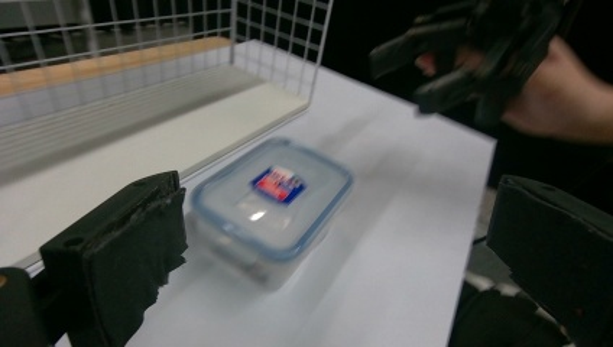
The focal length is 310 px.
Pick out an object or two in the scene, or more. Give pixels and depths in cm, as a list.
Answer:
- container (271, 198): 23.5 cm

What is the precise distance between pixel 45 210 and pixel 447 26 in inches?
13.83

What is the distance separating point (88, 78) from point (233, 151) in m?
0.214

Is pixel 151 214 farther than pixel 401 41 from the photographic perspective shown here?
No

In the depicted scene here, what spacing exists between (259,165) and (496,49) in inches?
7.93

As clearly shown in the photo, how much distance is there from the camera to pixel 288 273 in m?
0.246

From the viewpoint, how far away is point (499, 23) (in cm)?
24.8

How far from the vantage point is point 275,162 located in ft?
0.896

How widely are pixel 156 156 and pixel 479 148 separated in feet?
1.472

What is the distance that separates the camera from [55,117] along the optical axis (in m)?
0.315

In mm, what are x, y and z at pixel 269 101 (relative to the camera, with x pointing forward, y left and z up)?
(432, 51, 99)

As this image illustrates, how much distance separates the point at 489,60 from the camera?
0.226m

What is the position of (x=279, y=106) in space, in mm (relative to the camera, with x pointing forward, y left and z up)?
(428, 37, 92)

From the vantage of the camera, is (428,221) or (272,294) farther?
(428,221)

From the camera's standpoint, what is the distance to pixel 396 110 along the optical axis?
0.528 metres

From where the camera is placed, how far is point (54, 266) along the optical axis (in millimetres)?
55

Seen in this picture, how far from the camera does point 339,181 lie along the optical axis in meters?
0.271

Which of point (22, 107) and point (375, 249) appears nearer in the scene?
point (375, 249)
